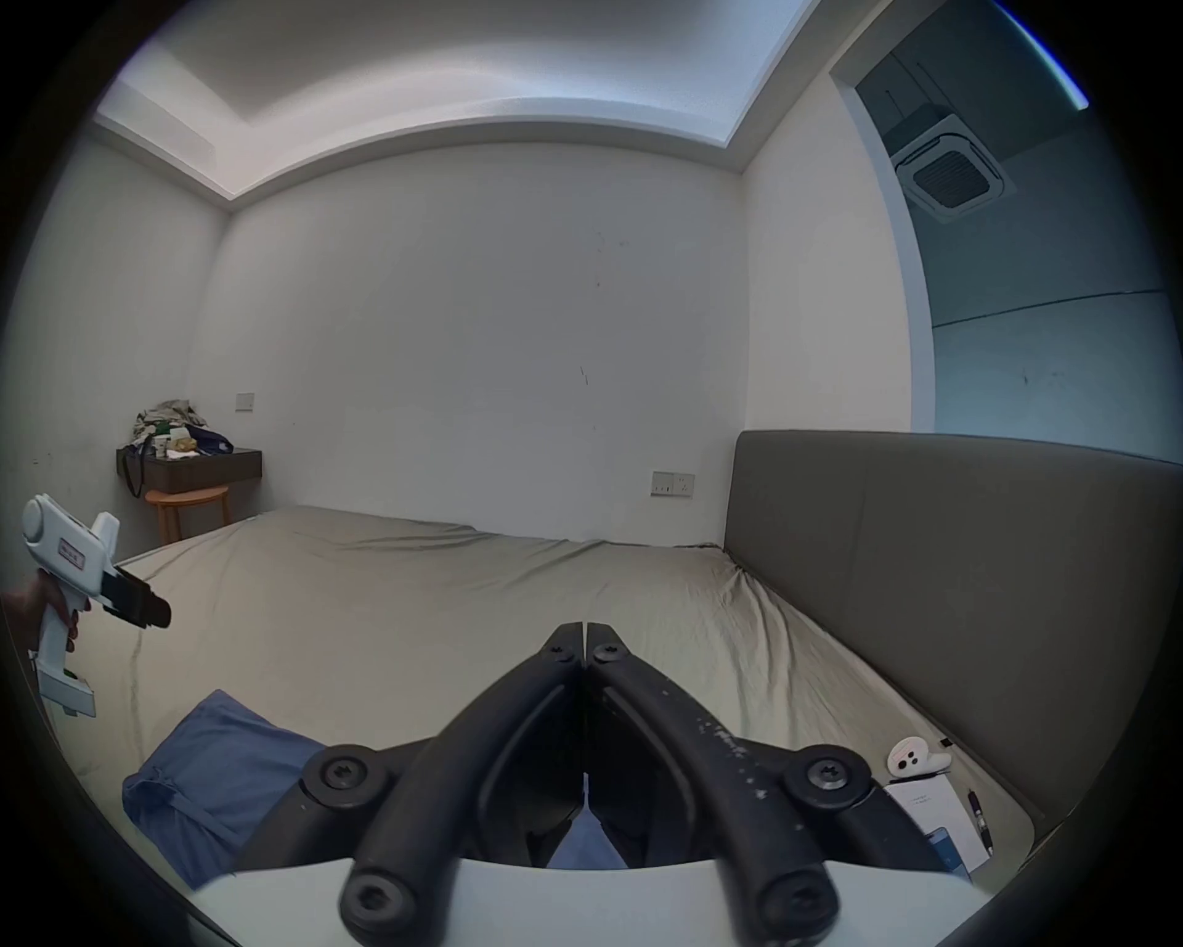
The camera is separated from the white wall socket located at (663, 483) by 1386 mm.
